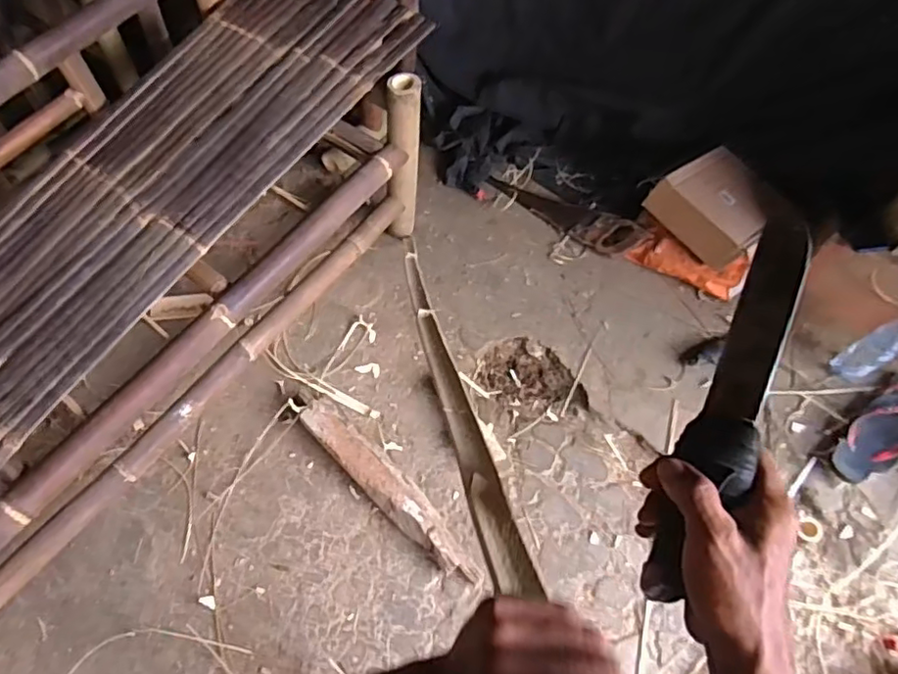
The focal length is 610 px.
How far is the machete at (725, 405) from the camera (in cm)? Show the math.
Opposite edges: (782, 203), (679, 599)
Real size ≈ 27.0 cm
Size in the image = √((782 - 679)² + (599 - 203)²) = 409 px
Distance = focal length · real size / size in the image = 610 · 27.0 / 409 = 40.3 cm
